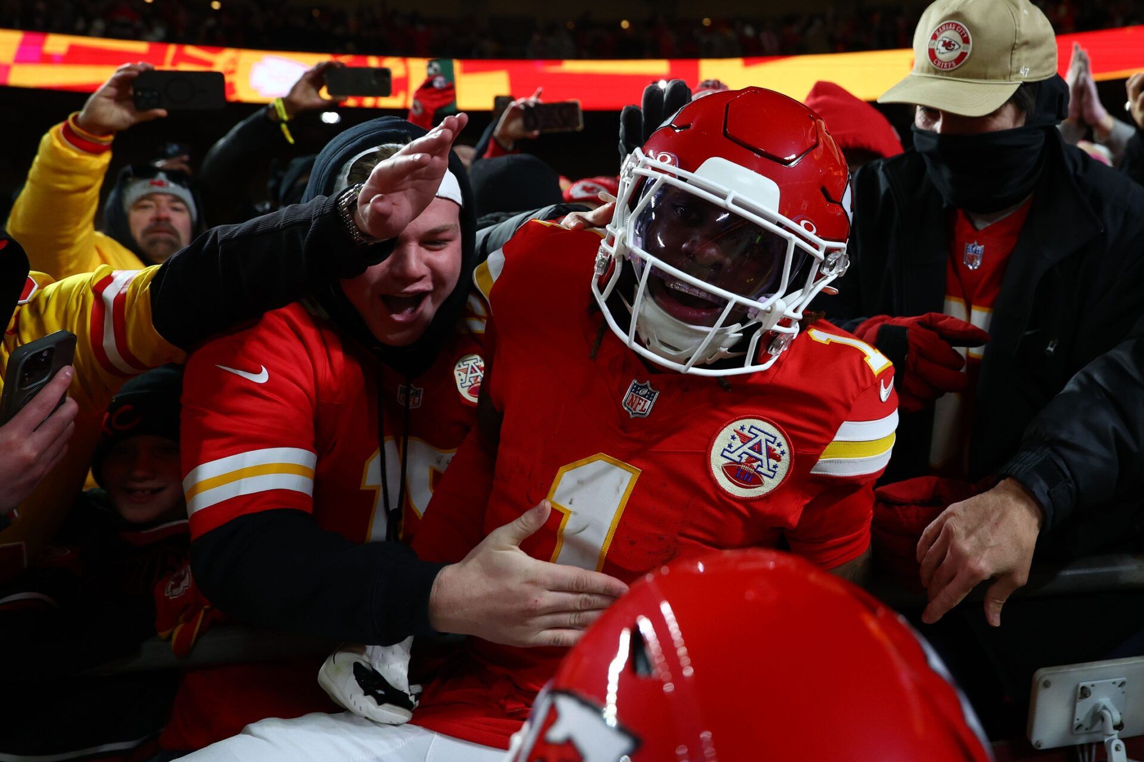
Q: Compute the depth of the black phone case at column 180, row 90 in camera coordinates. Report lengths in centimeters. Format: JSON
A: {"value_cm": 204.1}
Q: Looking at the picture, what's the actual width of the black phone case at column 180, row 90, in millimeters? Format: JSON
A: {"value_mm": 67}
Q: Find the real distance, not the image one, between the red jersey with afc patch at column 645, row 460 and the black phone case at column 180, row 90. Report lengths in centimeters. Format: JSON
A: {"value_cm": 118.2}
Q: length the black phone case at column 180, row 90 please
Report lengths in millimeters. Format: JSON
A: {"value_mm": 160}
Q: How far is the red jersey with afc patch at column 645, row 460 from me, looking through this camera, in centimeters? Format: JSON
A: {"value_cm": 134.0}
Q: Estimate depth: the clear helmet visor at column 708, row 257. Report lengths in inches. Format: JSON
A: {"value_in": 52.0}
